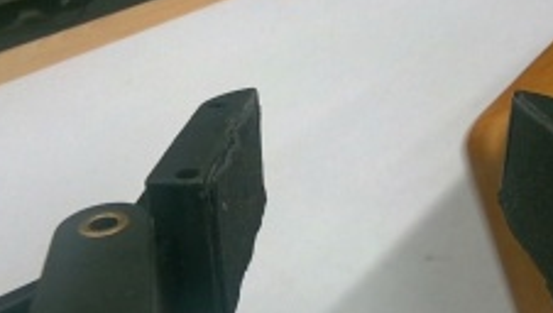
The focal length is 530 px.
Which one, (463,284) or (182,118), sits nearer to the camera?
(463,284)

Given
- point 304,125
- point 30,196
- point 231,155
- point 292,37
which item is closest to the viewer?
point 231,155

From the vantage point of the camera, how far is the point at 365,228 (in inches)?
9.81

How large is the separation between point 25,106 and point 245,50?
0.15 meters

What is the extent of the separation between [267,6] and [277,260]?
0.28m

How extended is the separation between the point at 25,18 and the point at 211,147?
6.019 feet

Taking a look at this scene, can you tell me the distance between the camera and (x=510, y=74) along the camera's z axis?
0.35 meters

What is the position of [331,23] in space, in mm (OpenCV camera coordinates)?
(45, -107, 425)

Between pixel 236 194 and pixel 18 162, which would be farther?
pixel 18 162

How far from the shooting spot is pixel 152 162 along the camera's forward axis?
303 millimetres

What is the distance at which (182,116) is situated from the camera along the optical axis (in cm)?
33.7

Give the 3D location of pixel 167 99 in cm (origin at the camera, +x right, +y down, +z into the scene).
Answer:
(-6.9, -3.7, 35.5)

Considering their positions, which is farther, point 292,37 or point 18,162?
point 292,37

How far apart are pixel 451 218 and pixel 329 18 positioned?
23.8 cm

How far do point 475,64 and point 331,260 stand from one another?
202 millimetres

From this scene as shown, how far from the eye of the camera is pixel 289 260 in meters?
0.24

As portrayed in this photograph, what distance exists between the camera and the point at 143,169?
300 mm

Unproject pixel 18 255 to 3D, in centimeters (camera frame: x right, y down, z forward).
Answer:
(-11.5, 4.5, 25.8)

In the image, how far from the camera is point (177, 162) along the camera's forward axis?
0.09 metres

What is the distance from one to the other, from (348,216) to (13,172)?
7.23 inches

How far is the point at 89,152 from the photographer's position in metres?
0.32

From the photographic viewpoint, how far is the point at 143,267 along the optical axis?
70 mm

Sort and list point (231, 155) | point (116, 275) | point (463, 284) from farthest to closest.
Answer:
1. point (463, 284)
2. point (231, 155)
3. point (116, 275)
